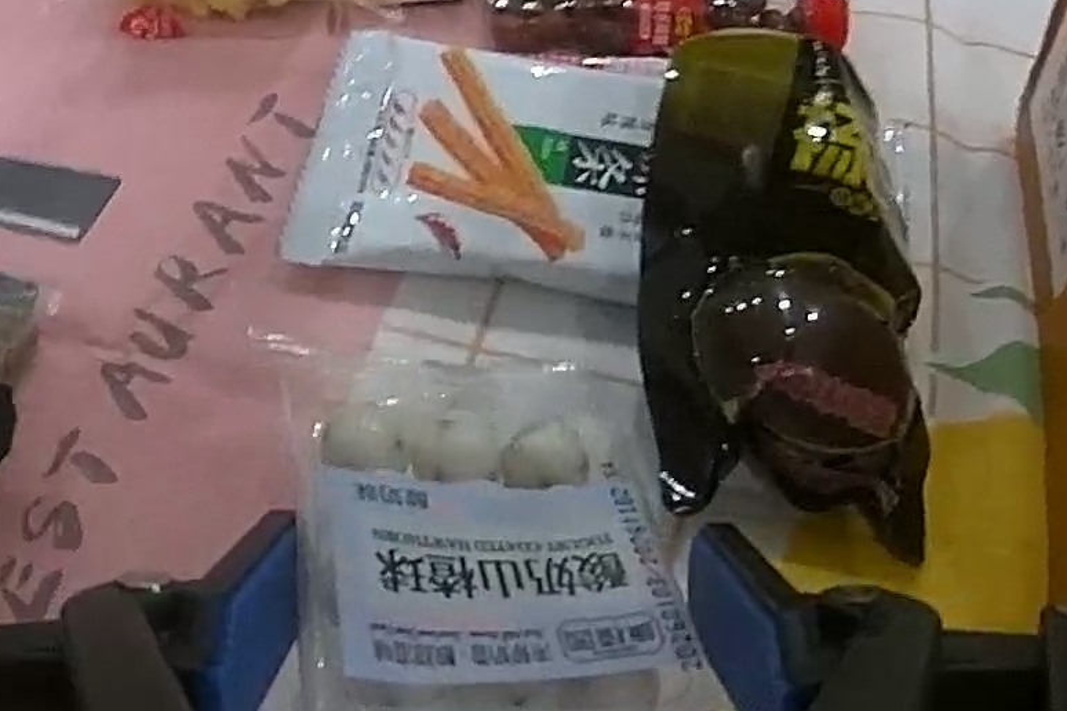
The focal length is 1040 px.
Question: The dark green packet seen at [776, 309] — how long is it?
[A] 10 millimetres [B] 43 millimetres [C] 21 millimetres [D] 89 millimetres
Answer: [D]

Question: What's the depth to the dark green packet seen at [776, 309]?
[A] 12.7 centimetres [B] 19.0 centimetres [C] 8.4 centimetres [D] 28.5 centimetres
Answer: [B]

